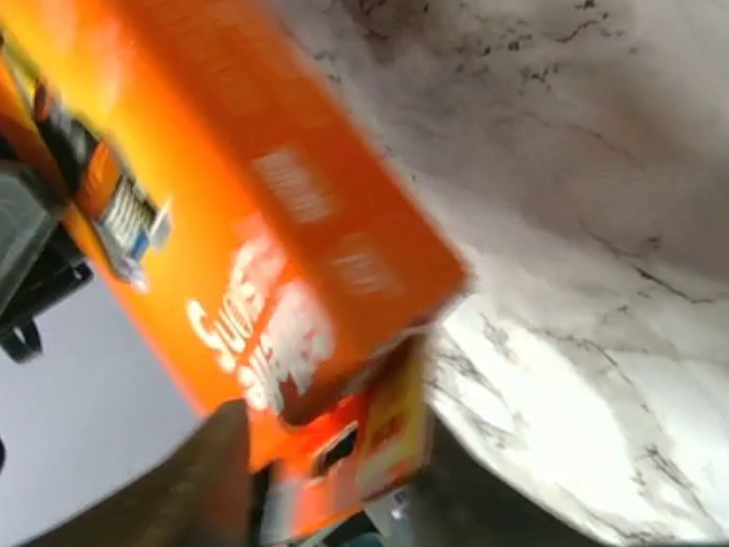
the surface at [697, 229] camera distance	12 centimeters
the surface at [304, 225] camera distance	12 centimeters
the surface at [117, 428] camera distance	82 centimeters
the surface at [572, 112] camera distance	13 centimeters
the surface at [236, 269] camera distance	13 centimeters
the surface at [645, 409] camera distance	18 centimeters
